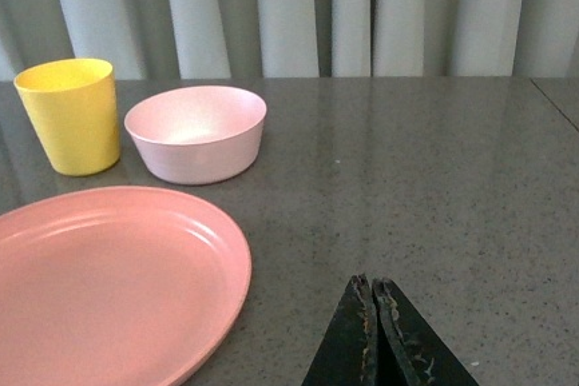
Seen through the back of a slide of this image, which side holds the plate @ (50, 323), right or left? right
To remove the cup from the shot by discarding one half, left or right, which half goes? left
